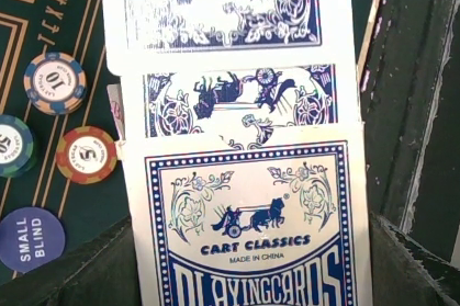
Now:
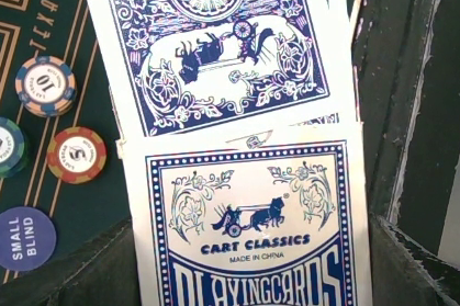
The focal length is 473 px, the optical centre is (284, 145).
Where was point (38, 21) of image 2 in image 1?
[47, 14]
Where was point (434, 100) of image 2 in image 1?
[451, 103]
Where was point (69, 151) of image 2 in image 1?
[79, 151]
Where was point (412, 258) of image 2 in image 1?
on the gripper
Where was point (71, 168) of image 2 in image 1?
[82, 168]
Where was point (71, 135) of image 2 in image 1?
[82, 134]
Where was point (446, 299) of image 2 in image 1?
on the gripper
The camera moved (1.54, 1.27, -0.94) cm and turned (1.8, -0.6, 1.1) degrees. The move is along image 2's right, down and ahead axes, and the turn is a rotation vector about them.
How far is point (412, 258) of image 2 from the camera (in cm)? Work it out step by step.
Match in image 1: it moves with the camera, so can't triangulate
Estimated depth: about 10.2 cm
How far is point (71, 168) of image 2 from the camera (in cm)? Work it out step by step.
Match in image 1: (82, 168)
Lens distortion: small
Without the rotation = (82, 168) rotated by (-1.8, 0.6, -1.1) degrees = (88, 187)
Shift in y = 187 - 168 = 19 px
Pixels from centre = 187 - 145 = 42 px
Depth = (focal length * move down - pixels from centre * move ahead) / shift = (473 * 1.27 - 42 * (-0.94)) / 19 = (600.71 - (-39.48)) / 19 = 640.19 / 19 = 33.7 cm
